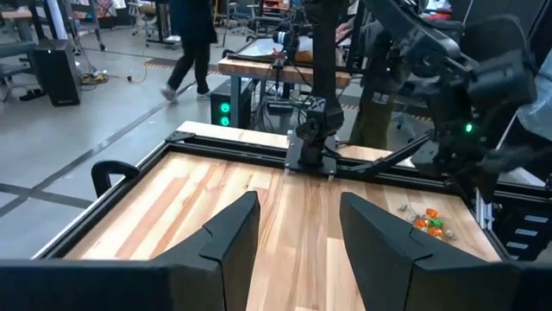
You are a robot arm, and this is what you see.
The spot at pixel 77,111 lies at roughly 286cm from the camera.
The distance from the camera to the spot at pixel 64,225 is 156cm.
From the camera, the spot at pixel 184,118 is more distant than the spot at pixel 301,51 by 115cm.
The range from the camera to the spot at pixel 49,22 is 340cm.
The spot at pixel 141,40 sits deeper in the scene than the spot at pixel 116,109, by 265cm.
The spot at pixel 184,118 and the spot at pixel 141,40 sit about 381cm from each other.
